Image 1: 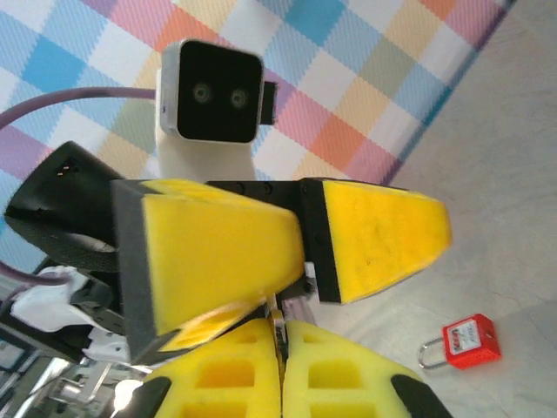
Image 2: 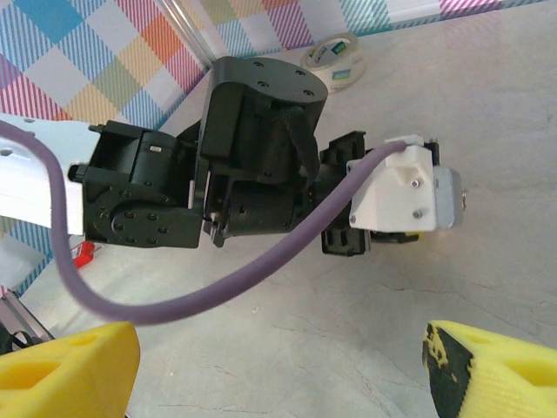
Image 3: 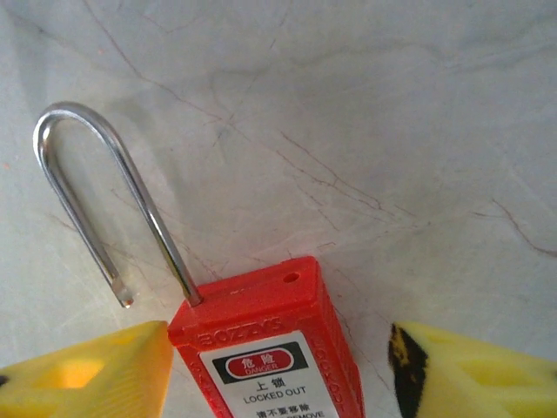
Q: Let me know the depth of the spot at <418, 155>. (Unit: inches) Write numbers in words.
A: Three inches
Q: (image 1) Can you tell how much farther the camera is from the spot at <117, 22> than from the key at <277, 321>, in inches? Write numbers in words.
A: Twenty-one inches
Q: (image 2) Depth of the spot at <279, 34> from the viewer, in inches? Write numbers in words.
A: Thirty inches
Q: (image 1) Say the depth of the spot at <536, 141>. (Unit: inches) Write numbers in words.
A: Sixteen inches
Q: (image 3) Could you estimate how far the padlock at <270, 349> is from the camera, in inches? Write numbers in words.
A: Three inches
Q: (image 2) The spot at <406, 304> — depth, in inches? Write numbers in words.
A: Twelve inches
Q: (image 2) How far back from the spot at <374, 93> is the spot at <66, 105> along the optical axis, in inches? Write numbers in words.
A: Eight inches
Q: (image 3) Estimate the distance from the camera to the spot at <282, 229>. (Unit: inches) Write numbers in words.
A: Four inches
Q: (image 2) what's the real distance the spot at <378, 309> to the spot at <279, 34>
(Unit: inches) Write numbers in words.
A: Twenty-six inches
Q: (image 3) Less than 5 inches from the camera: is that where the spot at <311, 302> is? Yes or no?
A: Yes
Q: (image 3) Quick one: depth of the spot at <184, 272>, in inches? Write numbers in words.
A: Four inches
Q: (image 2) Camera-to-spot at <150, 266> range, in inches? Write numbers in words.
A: Twenty inches
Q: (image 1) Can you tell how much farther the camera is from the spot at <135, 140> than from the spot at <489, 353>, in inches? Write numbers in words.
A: Fourteen inches
